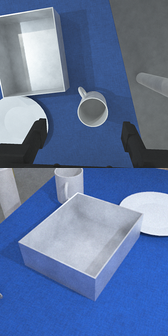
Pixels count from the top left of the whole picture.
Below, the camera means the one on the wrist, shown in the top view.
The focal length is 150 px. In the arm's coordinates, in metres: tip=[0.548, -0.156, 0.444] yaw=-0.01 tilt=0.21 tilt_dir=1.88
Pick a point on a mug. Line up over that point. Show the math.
Mug: at (92, 108)
Spot straight below the gripper: (93, 81)
Gap right in the picture ≈ 0.000 m
Gap up in the picture ≈ -0.099 m
Picture right, in the arm's axes = (cos(yaw), sin(yaw)) = (cos(-0.01), sin(-0.01)) = (1.000, -0.010)
Picture up, in the arm's axes = (-sin(yaw), cos(yaw)) = (0.010, 1.000)
Move = gap right × picture right + gap up × picture up = 0.000 × (1.000, -0.010) + (-0.099) × (0.010, 1.000) = (-0.001, -0.099) m
Goal = tip + move = (0.548, -0.156) + (-0.001, -0.099) = (0.547, -0.255) m
Distance to move = √((-0.001)² + (-0.099)²) = 0.099 m
Lined up before the move (within 0.02 m)? 0.099 ≥ 0.02, so no
